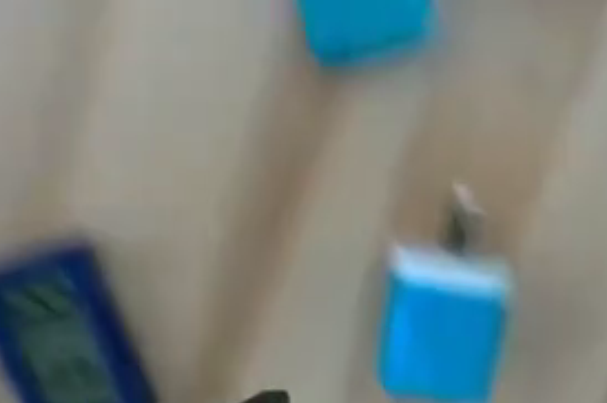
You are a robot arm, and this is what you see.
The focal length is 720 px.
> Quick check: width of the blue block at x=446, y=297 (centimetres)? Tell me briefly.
Around 3.2 cm, I'd say.
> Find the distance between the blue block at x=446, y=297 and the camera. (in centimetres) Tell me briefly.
18.8 cm.
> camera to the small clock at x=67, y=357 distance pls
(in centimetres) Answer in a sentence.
The depth is 20.8 cm.
